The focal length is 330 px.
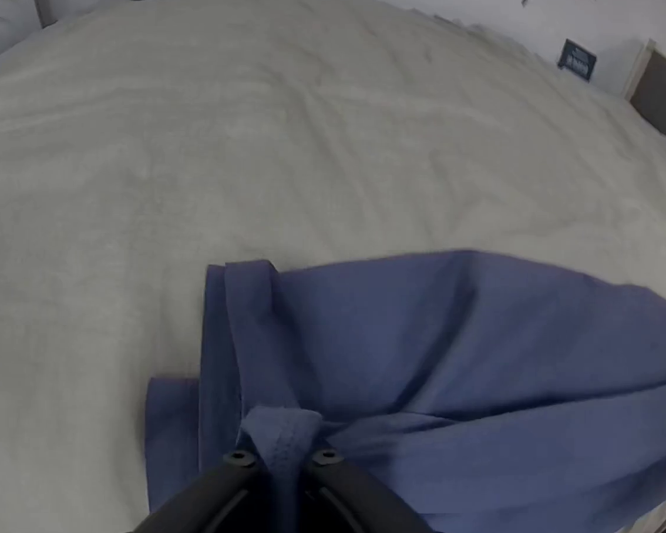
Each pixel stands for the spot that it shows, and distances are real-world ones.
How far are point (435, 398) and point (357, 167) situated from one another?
0.159m

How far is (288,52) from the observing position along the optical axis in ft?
1.149

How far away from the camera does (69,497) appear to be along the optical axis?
0.284 ft

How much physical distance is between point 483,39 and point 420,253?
827 mm

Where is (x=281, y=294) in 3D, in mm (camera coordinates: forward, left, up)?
(154, 24, -13)

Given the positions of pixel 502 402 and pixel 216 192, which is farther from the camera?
pixel 216 192

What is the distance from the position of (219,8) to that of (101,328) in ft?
2.210

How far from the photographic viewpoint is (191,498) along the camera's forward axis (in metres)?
0.060

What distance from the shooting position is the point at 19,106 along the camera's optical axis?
0.238m

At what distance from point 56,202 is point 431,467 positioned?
263 millimetres

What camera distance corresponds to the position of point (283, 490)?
81mm

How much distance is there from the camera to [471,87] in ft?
1.293

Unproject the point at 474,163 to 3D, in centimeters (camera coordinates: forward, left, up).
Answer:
(27.1, -12.5, 9.0)

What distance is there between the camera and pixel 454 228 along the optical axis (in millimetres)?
216

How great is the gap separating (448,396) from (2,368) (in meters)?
0.223

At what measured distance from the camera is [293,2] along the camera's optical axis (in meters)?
0.598

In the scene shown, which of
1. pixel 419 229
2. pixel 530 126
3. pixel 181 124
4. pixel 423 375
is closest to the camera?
pixel 423 375

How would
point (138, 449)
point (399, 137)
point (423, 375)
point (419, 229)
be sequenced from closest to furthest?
point (138, 449) < point (423, 375) < point (419, 229) < point (399, 137)

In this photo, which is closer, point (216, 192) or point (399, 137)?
point (216, 192)

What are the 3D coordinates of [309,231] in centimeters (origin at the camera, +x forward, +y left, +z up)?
(18.8, 1.3, 2.0)

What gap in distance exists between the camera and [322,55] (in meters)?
0.359

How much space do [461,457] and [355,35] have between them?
54.9 centimetres

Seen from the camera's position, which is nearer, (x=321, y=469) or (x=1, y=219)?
(x=321, y=469)
